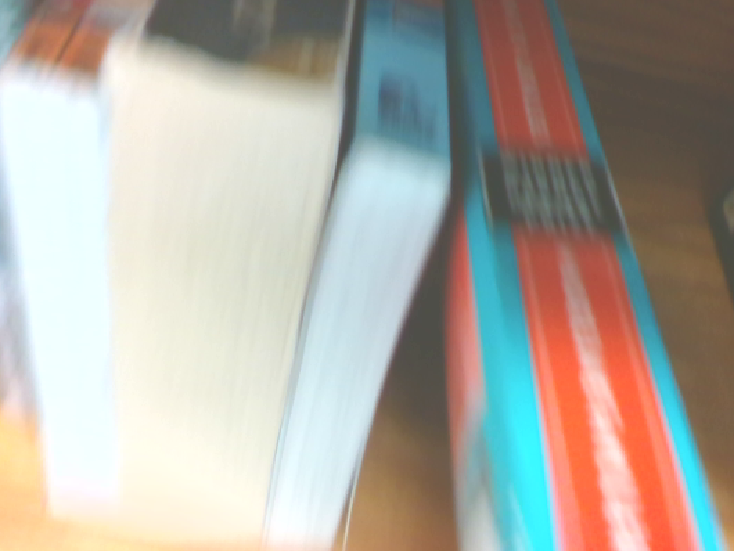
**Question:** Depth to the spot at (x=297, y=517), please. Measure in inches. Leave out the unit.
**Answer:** 7.6

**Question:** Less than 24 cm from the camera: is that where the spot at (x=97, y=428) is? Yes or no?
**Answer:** yes

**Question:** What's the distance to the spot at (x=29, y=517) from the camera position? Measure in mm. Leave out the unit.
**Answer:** 193

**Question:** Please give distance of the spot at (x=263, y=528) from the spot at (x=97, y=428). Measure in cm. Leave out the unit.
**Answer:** 4.8

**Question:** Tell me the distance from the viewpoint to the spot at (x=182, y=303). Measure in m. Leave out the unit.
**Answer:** 0.143

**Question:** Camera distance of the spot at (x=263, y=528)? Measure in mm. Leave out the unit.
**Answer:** 196

